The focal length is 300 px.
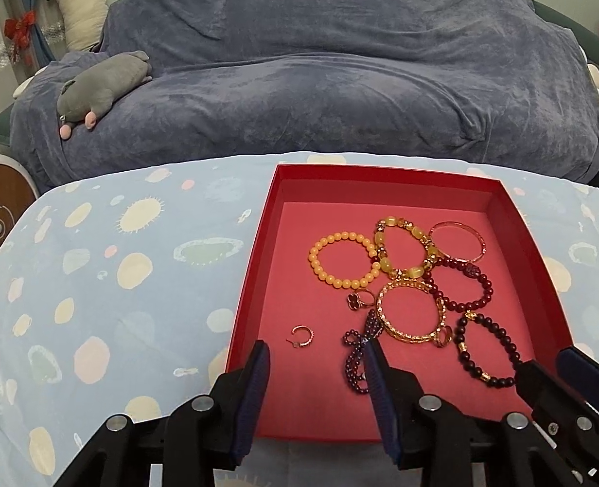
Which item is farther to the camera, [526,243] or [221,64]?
[221,64]

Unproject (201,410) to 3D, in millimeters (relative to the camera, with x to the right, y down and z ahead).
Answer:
(-28, 46, 72)

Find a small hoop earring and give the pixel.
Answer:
(301,336)

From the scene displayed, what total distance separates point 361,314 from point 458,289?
0.092 m

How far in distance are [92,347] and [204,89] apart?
815 mm

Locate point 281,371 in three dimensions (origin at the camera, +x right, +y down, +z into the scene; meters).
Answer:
(-0.014, 0.091, 0.201)

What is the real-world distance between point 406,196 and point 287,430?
24.9 centimetres

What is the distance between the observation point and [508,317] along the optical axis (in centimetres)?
21.0

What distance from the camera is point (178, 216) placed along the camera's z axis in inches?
12.96

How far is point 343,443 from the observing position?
160mm

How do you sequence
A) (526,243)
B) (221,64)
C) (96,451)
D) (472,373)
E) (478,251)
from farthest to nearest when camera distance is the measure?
(221,64), (478,251), (526,243), (472,373), (96,451)

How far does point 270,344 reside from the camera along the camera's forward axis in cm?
21.6

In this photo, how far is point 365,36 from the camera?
0.887m

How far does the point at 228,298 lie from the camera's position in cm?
24.8

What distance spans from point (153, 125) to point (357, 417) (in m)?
0.876

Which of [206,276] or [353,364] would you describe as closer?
[353,364]

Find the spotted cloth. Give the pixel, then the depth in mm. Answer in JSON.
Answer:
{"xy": [72, 293], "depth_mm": 262}

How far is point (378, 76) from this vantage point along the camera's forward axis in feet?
2.441

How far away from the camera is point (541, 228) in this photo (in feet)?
0.920
